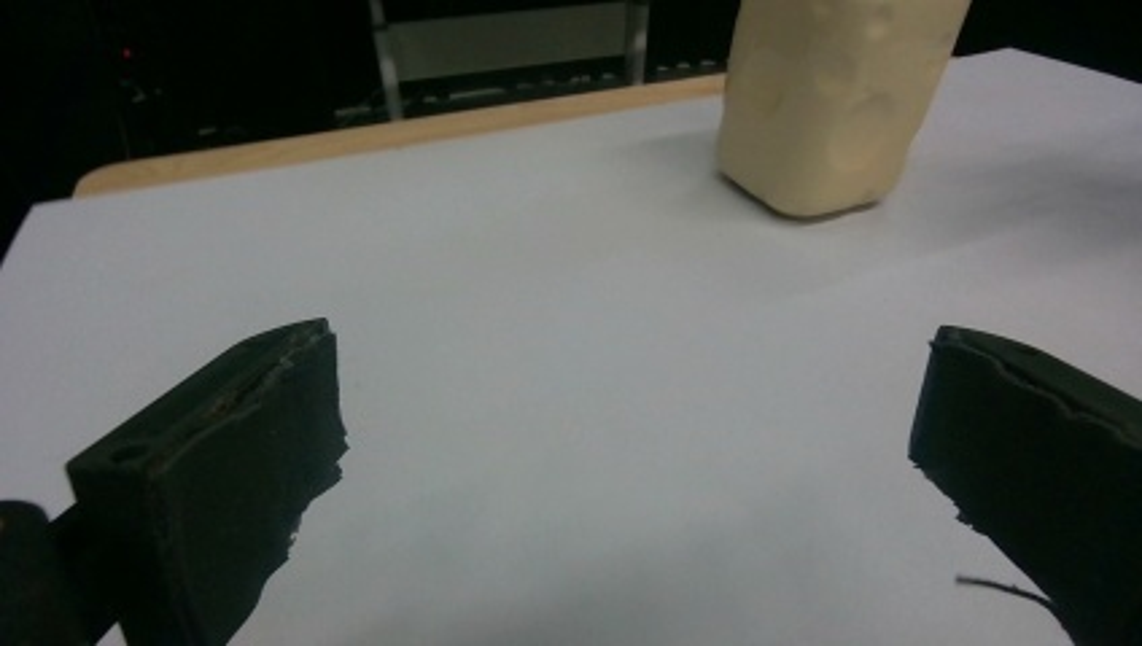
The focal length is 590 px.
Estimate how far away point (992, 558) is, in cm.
16.7
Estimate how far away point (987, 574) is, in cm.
16.3
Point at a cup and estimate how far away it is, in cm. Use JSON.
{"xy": [828, 103], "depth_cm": 26.2}
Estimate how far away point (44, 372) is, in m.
0.22
